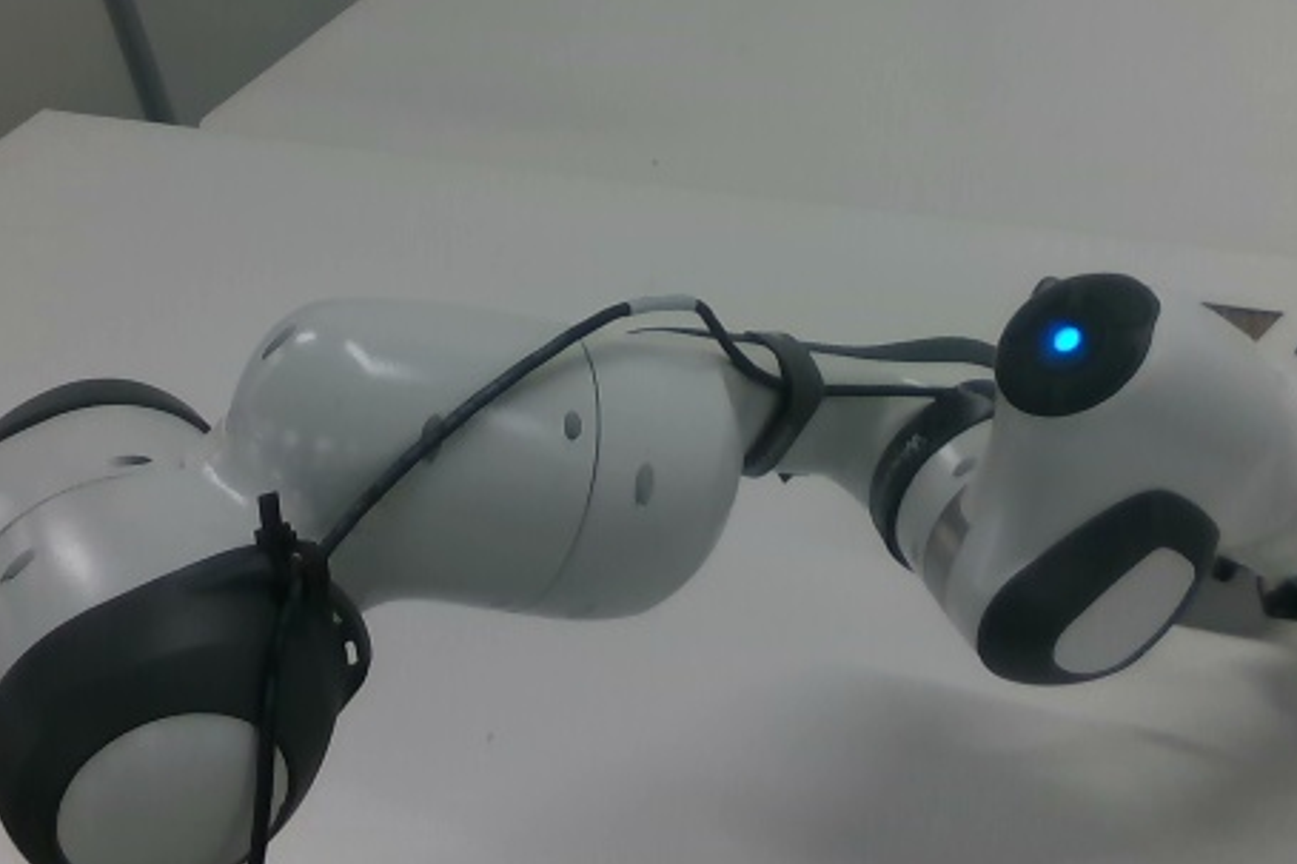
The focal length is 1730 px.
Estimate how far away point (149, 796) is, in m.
0.51
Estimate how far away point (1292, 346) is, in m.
0.79
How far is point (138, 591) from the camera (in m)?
0.53
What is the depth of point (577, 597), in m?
0.61
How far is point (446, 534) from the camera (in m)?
0.58
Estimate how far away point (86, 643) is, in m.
0.51
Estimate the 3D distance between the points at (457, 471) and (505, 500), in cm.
2.0
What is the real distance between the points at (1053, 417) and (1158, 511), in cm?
6.3
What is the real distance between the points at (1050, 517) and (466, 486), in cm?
26.6
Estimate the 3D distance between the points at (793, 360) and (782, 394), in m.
0.02
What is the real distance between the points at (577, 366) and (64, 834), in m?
0.22
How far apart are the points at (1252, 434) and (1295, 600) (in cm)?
21.4
